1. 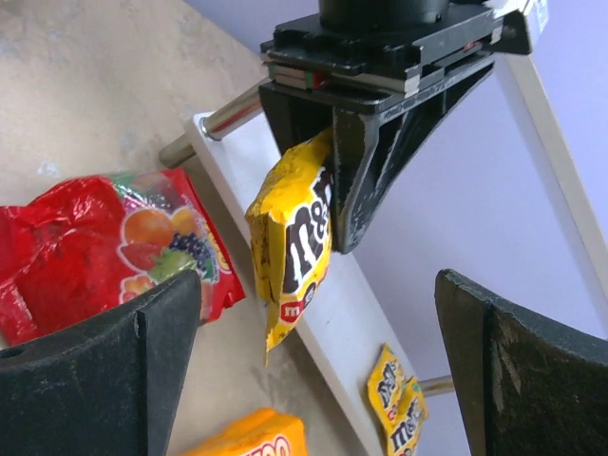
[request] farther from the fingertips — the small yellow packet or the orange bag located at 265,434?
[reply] orange bag
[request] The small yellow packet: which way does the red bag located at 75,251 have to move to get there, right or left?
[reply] right
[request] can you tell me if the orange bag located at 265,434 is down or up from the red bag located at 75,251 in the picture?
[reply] down
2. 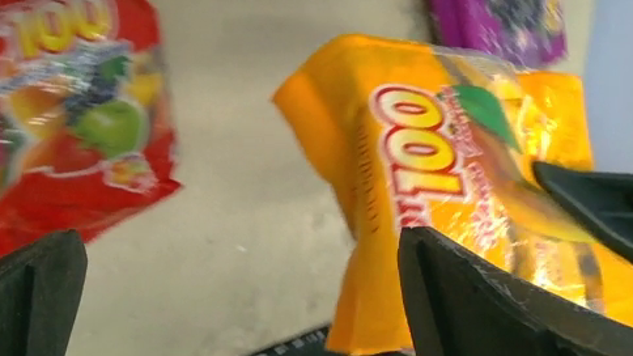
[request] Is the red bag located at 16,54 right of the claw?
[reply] No.
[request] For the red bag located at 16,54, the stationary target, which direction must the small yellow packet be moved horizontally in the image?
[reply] left
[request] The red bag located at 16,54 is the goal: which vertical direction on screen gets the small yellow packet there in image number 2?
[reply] up
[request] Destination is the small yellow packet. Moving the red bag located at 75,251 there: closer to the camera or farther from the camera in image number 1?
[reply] closer
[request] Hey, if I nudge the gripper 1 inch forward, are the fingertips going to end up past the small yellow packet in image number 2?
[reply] No.
